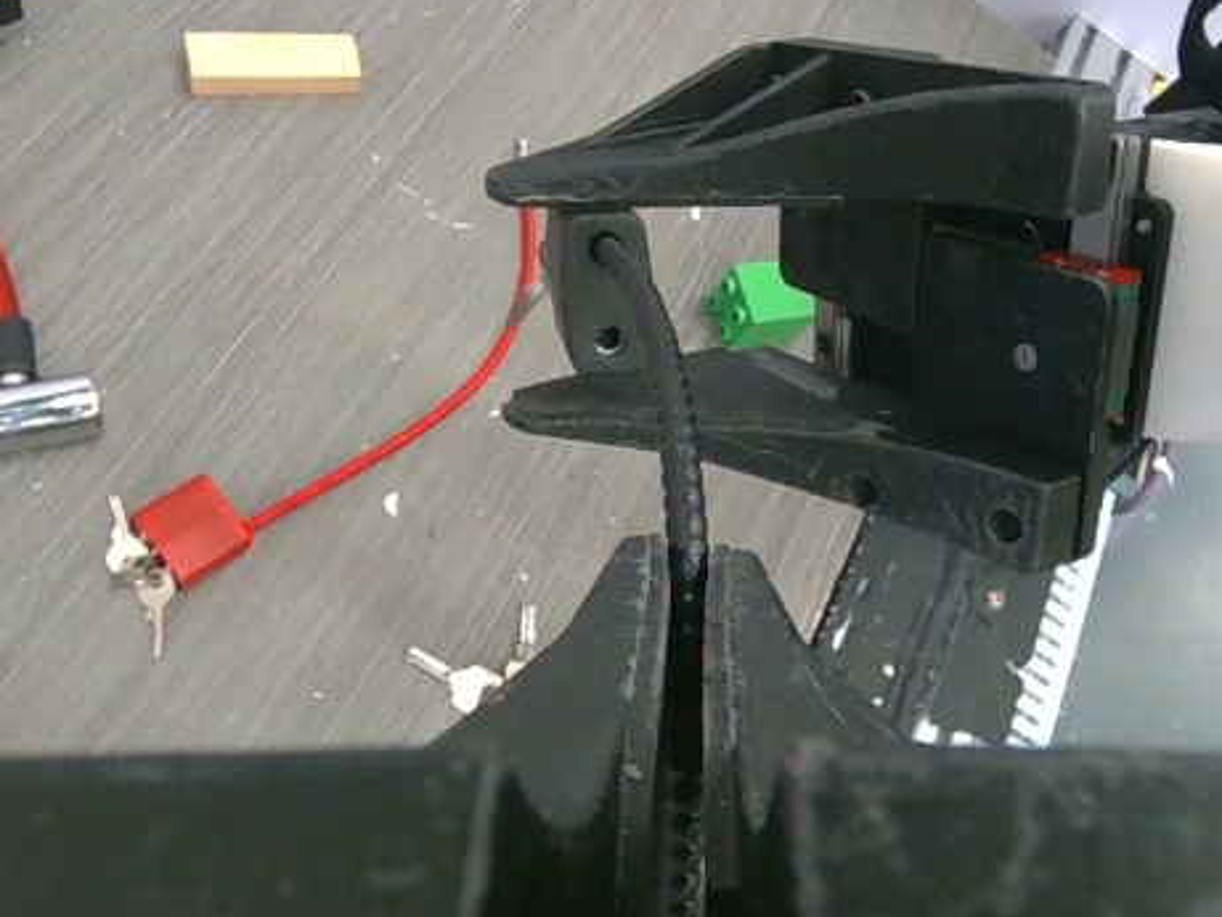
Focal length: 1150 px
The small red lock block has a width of 3 centimetres.
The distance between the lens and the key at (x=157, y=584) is 43 centimetres.
